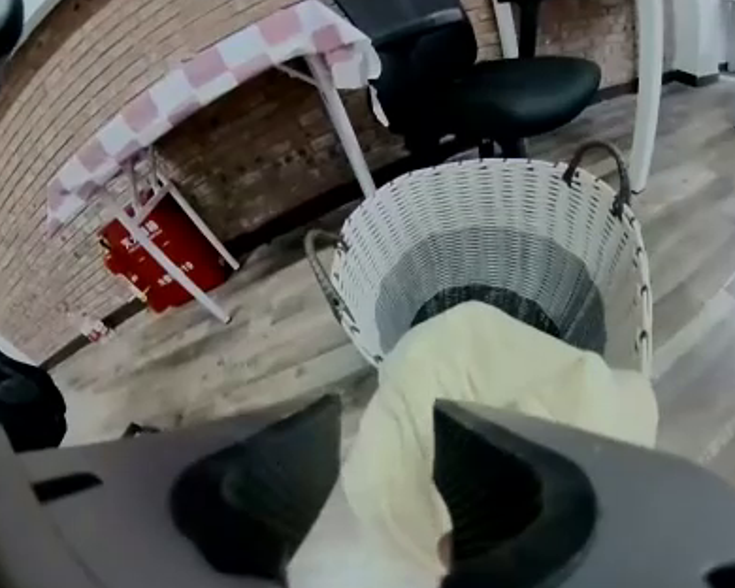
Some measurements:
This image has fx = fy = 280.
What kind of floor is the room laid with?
Greyish wood-look planks

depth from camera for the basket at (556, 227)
38.2 centimeters

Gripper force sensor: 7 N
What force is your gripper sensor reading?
My gripper force sensor is reading 7 N.

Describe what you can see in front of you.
My gripper is holding a pale yellow cloth over a woven basket in white and grey. Behind it are a black office chair and a table with a pink and white checked cloth. A red container sits under the table, next to a brick-patterned wall.

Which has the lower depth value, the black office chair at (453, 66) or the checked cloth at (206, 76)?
the checked cloth

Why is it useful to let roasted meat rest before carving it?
Resting helps the meat keep more of its juices when it is cut.

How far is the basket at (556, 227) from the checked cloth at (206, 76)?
71.0 centimeters

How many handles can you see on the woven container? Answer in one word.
Two

